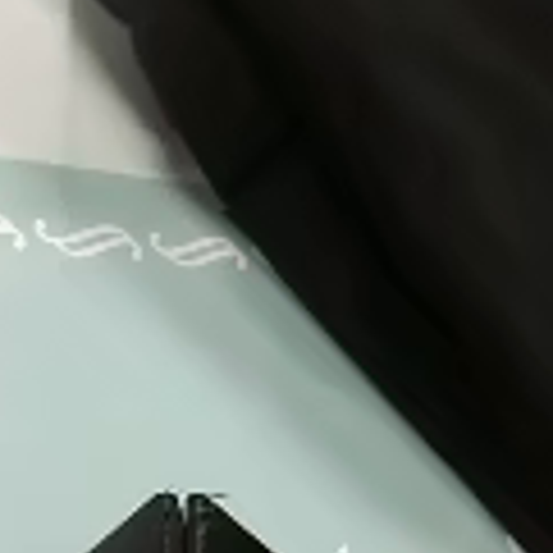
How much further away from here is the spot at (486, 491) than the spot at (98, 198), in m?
0.084 m

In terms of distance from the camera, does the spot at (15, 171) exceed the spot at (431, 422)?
no

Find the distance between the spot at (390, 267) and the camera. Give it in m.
0.341 m

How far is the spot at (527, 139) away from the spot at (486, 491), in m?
0.122 m

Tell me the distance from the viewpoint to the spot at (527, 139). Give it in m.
0.340 m

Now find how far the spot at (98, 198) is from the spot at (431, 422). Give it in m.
0.140 m

